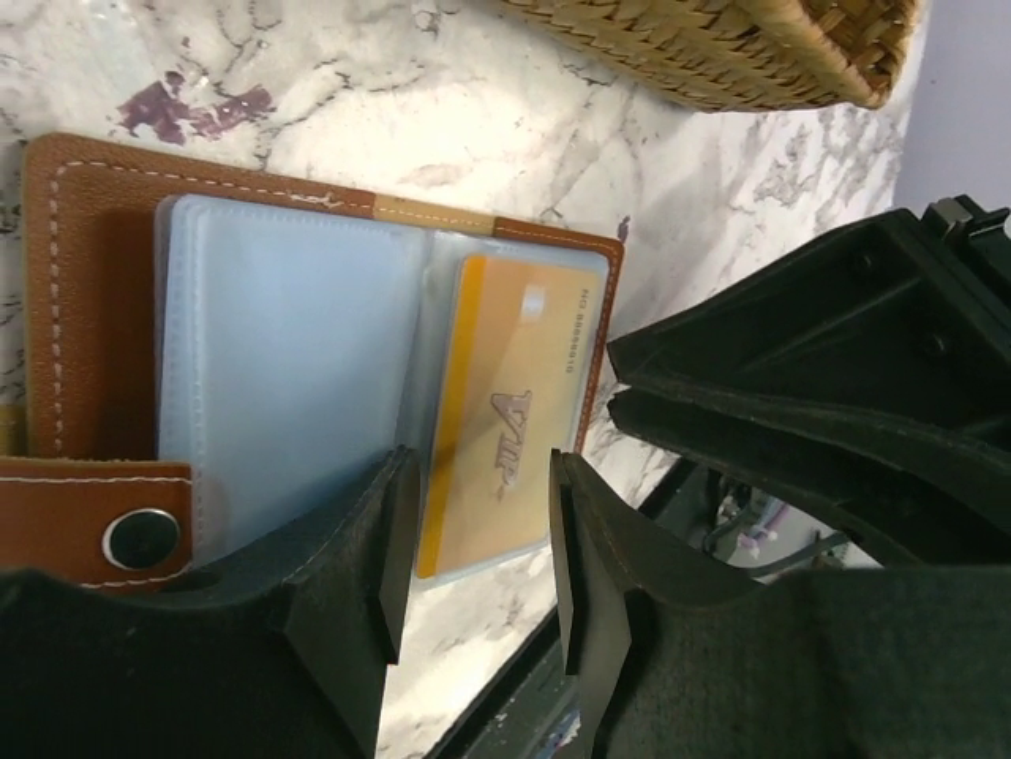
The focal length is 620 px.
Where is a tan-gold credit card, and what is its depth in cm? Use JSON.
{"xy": [525, 324], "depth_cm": 16.4}
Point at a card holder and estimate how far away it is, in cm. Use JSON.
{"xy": [89, 470], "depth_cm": 8.2}
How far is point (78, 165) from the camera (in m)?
0.09
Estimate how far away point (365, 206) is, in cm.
12.7
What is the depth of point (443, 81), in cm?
13.8
